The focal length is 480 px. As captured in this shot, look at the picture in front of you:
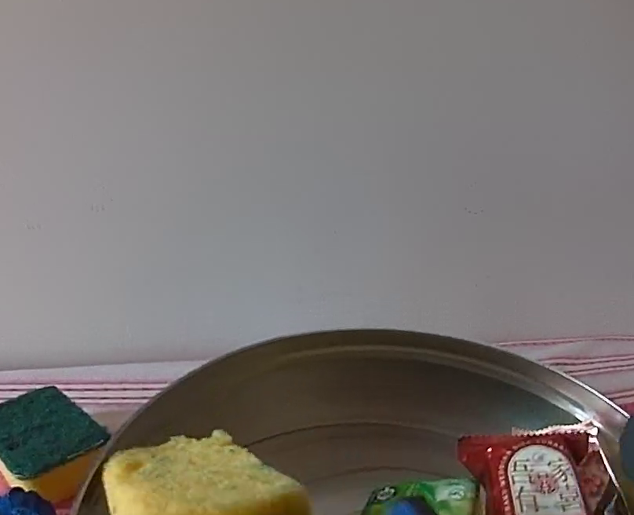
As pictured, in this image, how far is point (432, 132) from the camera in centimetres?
34.8

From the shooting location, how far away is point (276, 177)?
1.075ft

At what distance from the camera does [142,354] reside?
33.9 centimetres

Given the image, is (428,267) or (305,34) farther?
(428,267)

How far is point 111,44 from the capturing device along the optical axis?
0.269 metres

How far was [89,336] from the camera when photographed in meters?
0.323

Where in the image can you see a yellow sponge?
[201,510]

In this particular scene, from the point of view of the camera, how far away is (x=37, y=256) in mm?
295

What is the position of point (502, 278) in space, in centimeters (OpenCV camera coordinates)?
(16.7, 1.1, 40.9)

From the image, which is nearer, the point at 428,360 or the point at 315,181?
the point at 428,360

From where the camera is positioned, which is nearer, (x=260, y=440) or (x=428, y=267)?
(x=260, y=440)

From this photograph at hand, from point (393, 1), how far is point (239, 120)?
144mm

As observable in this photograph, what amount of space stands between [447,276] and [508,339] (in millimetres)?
106

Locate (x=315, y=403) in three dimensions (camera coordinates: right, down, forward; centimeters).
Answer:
(0.0, 8.1, 26.2)

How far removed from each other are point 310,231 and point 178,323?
0.385 ft

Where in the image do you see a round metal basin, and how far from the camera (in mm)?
[358,362], 267 mm

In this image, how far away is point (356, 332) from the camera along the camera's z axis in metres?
0.269

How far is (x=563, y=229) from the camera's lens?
412 millimetres

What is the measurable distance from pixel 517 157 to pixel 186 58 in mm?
264
